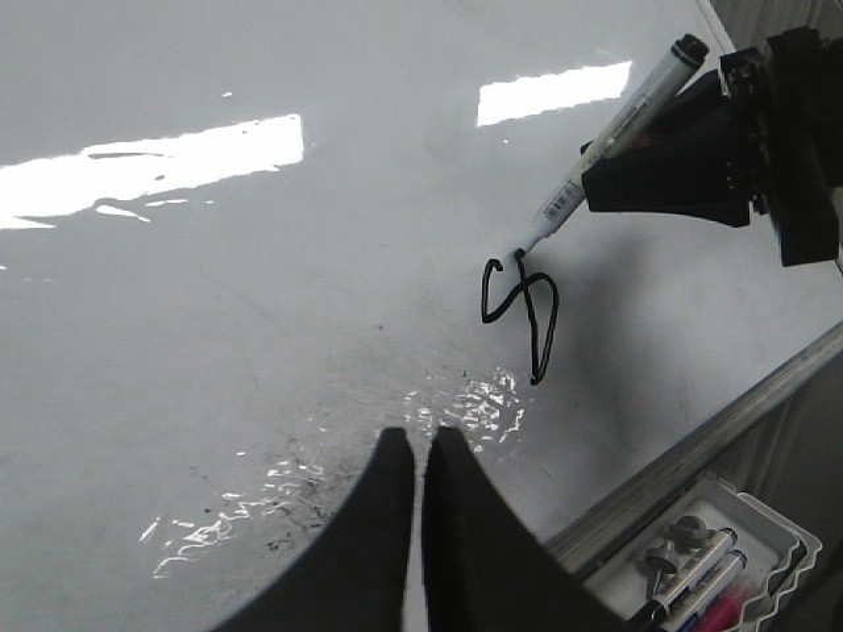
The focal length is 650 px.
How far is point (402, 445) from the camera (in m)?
0.102
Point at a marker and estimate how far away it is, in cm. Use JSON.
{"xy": [677, 66], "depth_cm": 27.9}
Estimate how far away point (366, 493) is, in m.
0.087
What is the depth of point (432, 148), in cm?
35.5
